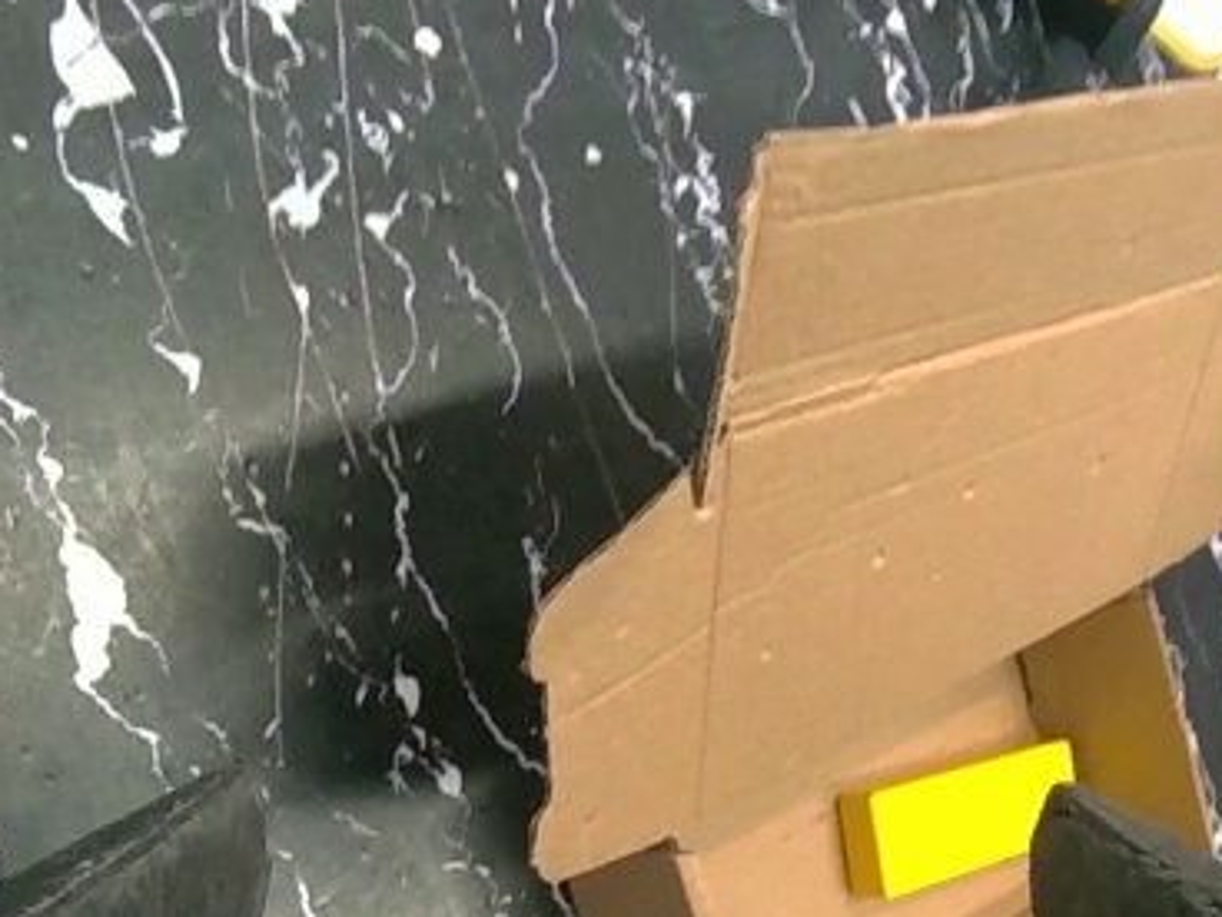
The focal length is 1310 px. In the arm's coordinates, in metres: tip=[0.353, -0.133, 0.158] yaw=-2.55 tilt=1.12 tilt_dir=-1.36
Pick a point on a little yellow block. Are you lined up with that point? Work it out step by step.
Little yellow block: pixel (951, 822)
Going straight down, the gripper lands at: (219, 803)
Offset right in the picture ≈ 0.199 m
Offset up in the picture ≈ -0.003 m
Picture right, in the arm's axes = (cos(yaw), sin(yaw)) = (cos(-2.55), sin(-2.55)) = (-0.830, -0.558)
Picture up, in the arm's axes = (-sin(yaw), cos(yaw)) = (0.558, -0.830)
Move = offset right * picture right + offset up * picture up = 0.199 * (-0.830, -0.558) + (-0.003) * (0.558, -0.830) = (-0.167, -0.109) m
New position = tip + move = (0.353, -0.133) + (-0.167, -0.109) = (0.186, -0.242) m
Length of the move = sqrt((-0.167)^2 + (-0.109)^2) = 0.199 m
Lined up (within 0.02 m)? 0.199 >= 0.02, so no
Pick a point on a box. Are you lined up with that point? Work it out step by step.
Box: pixel (1007, 380)
Going straight down, the gripper lands at: (219, 803)
Offset right in the picture ≈ 0.125 m
Offset up in the picture ≈ 0.089 m
Picture right, in the arm's axes = (cos(yaw), sin(yaw)) = (cos(-2.55), sin(-2.55)) = (-0.830, -0.558)
Picture up, in the arm's axes = (-sin(yaw), cos(yaw)) = (0.558, -0.830)
Move = offset right * picture right + offset up * picture up = 0.125 * (-0.830, -0.558) + 0.089 * (0.558, -0.830) = (-0.054, -0.144) m
New position = tip + move = (0.353, -0.133) + (-0.054, -0.144) = (0.299, -0.277) m
Length of the move = sqrt((-0.054)^2 + (-0.144)^2) = 0.154 m
Lined up (within 0.02 m)? 0.154 >= 0.02, so no
